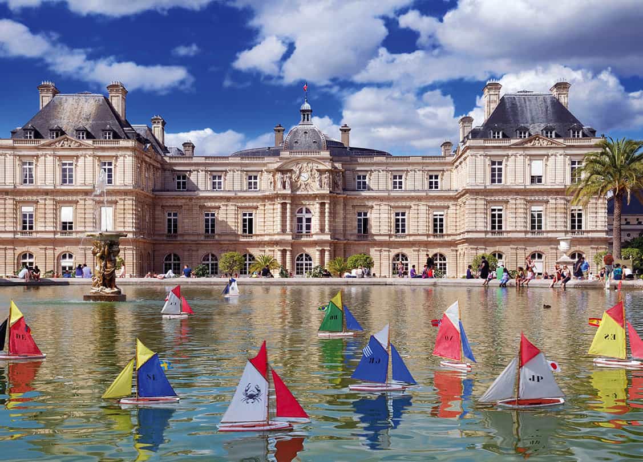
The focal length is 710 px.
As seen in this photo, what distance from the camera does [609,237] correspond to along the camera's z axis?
6556 centimetres

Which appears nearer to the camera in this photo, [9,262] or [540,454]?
[540,454]

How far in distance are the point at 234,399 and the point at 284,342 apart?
7.74 metres

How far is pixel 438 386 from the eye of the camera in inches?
454

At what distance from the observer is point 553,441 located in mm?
8578

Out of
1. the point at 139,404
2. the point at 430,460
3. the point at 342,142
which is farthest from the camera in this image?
the point at 342,142

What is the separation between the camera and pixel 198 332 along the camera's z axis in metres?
18.4

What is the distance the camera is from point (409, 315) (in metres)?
23.5

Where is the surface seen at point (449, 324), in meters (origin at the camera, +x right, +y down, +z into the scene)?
(2.44, 1.78, 13.46)

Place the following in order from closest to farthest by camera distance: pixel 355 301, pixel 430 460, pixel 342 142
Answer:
1. pixel 430 460
2. pixel 355 301
3. pixel 342 142

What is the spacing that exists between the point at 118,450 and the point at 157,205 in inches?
2384

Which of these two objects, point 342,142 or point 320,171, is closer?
point 320,171

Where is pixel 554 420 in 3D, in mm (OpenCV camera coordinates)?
(3125, 2539, 9508)

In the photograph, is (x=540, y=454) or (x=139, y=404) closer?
(x=540, y=454)

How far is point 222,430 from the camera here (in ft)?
28.9

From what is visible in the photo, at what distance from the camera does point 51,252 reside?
6062cm

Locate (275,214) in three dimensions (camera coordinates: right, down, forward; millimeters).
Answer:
(-4221, -1557, 65500)

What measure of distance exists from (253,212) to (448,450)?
59.6 metres

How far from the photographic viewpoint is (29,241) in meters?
60.5

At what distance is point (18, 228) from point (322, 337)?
50967mm

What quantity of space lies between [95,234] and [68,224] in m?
31.7

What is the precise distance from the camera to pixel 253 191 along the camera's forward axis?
67.2m

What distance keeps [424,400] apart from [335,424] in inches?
76.0
